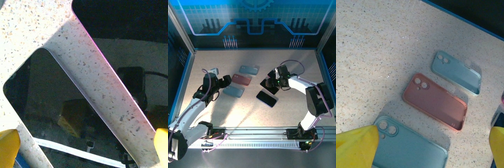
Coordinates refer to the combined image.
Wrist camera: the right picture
The distance from the camera to the pink case seen at 435,101 comes out to 30 cm.
Relative to the jaws and in their own frame, the blue-teal case seen at 410,147 is 4 cm left, 14 cm down and 9 cm forward.
The light teal case seen at 456,72 appears at a camera distance of 37 cm.
The side-to-side move that centers the gripper on the light teal case seen at 456,72 is 6 cm right.
